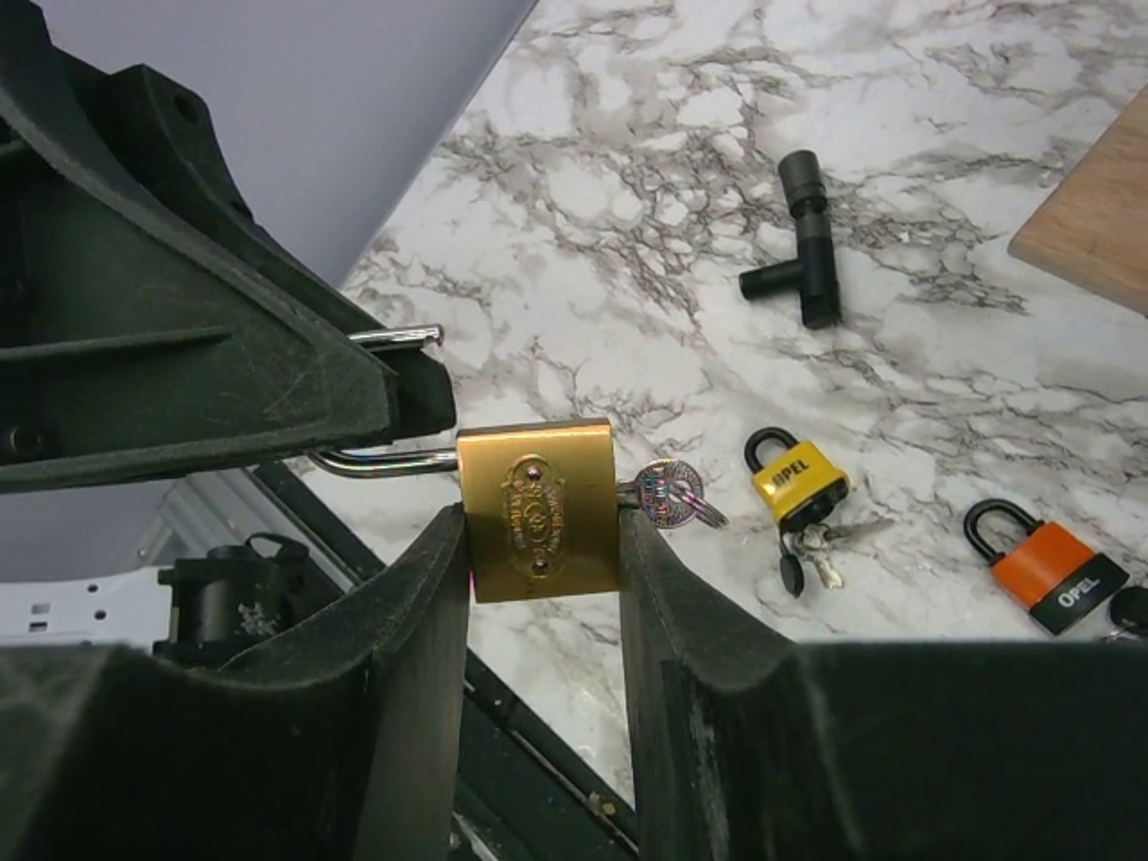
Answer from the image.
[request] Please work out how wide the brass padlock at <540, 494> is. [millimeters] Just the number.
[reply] 30
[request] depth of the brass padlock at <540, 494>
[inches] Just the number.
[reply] 5.5
